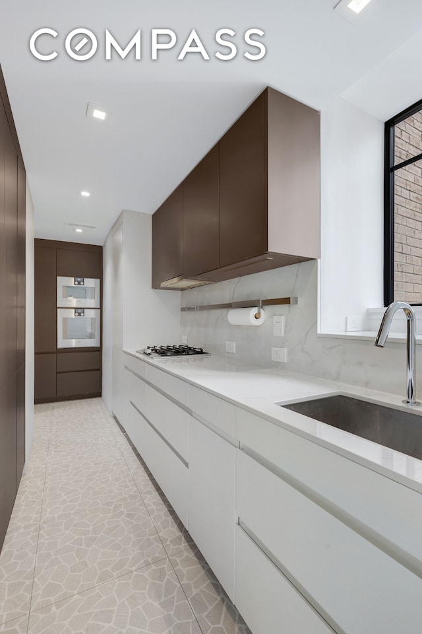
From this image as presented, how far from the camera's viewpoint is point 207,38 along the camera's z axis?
133cm

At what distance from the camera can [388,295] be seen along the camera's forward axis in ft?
6.20

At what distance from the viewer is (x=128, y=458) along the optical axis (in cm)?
277

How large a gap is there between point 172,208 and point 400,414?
238 centimetres

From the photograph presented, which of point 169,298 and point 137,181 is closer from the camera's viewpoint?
point 137,181

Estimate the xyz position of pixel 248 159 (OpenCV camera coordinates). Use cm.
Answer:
(20, -83, 168)

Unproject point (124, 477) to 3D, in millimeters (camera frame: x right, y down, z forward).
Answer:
(-663, 1227, 2424)

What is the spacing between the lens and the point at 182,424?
69.3 inches

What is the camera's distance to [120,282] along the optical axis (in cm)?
345

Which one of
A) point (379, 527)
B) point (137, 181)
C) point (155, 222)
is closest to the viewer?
point (379, 527)

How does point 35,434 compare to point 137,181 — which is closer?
point 137,181

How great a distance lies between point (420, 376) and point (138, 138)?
2038mm

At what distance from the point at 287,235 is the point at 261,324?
0.73 meters

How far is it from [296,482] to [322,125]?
1.77 metres

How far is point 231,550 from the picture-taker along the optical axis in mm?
1258

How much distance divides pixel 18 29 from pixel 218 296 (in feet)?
6.41

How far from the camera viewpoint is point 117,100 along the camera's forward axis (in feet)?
5.50

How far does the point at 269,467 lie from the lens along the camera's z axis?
3.47ft

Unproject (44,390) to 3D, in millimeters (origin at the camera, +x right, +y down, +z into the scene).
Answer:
(-2374, 1048, 4523)

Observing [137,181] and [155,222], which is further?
[155,222]

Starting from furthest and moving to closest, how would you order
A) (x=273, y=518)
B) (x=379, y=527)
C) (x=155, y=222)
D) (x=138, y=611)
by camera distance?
(x=155, y=222), (x=138, y=611), (x=273, y=518), (x=379, y=527)

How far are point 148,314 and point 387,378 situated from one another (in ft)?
8.23

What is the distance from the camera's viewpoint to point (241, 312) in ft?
6.97
